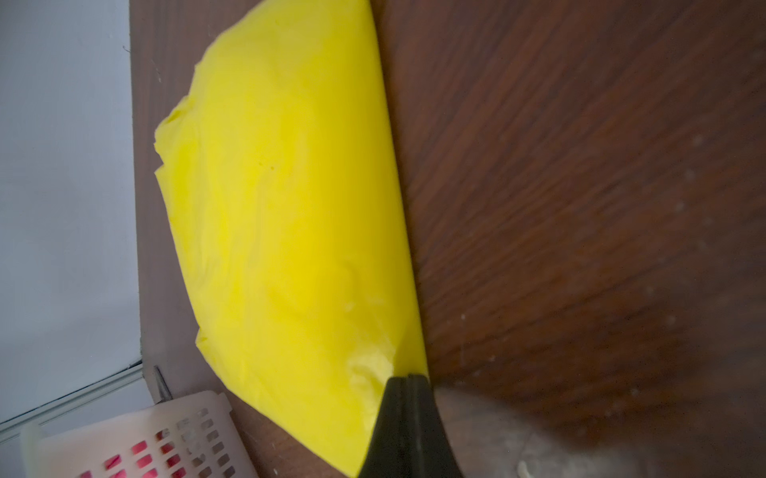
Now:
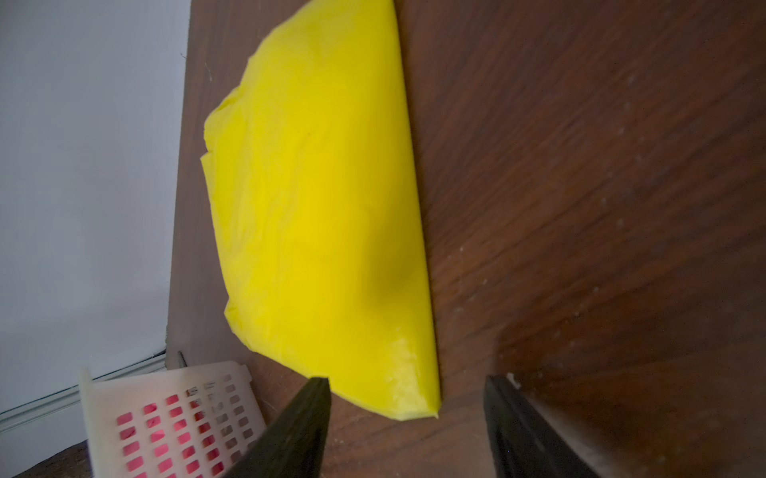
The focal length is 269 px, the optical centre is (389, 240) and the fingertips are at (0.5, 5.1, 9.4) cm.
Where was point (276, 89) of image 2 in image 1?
[227, 111]
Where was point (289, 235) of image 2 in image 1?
[255, 283]
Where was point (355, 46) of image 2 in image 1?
[323, 64]
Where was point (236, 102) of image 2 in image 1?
[186, 114]
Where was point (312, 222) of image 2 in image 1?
[281, 273]
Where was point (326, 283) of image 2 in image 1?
[302, 344]
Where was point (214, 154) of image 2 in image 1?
[168, 170]
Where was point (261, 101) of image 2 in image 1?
[213, 119]
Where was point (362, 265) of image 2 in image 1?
[344, 329]
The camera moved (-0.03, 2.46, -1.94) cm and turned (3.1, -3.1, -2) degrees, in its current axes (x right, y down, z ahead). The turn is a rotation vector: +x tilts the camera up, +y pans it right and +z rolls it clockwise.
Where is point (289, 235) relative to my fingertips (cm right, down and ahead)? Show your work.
Match in image 1: (255, 283)
Lens distortion: small
Corrected for the turn = (255, 283) rotated by (-3.1, 3.1, 2) degrees = (270, 292)
Shift in y = 292 − 235 = 57 px
Pixels from centre = 292 − 240 = 52 px
Depth = (focal length × move down − pixels from centre × move ahead) ÷ shift = (269 × 2.46 − 52 × (-1.94)) ÷ 57 = (661.74 − (-100.88)) ÷ 57 = 762.62 ÷ 57 = 13.4 cm
Right of the camera = (x − centre x) × depth ÷ focal length = (289 − 389) × 13.4 ÷ 269 = -5.0 cm
Down from the camera = (y − centre y) × depth ÷ focal length = (235 − 240) × 13.4 ÷ 269 = -0.2 cm
From the fingertips = (right, down, depth) − fingertips = (-5.0, -0.2, 13.4) − (0.5, 5.1, 9.4) = (-5.5, -5.3, 4.0) cm
Between the fingers? no
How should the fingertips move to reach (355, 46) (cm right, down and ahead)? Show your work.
Match in image 1: (323, 64)
Lens distortion: small, but non-square pixels can throw off triangulation
Depth by eye ≈ 10.3 cm
Right of the camera ≈ -1.3 cm
Down from the camera ≈ -7.0 cm
From the fingertips = (right, down, depth) − fingertips = (-1.3, -7.0, 10.3) − (0.5, 5.1, 9.4) = (-1.8, -12.1, 0.9) cm
Between the fingers? no
